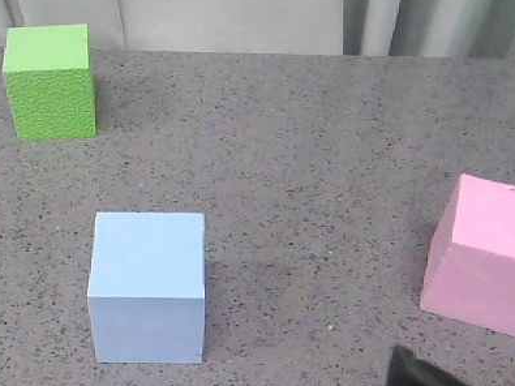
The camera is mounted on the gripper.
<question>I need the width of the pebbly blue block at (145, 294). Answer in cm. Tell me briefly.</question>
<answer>Roughly 6 centimeters.</answer>
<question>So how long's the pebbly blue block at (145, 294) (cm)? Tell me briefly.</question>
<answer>Roughly 8 centimeters.</answer>
